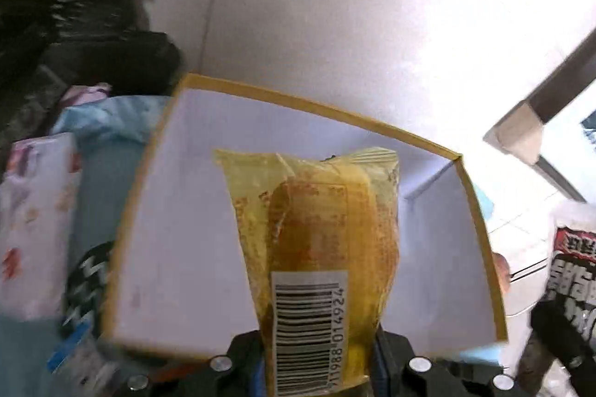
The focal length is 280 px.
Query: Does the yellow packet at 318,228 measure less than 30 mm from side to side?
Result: Nope.
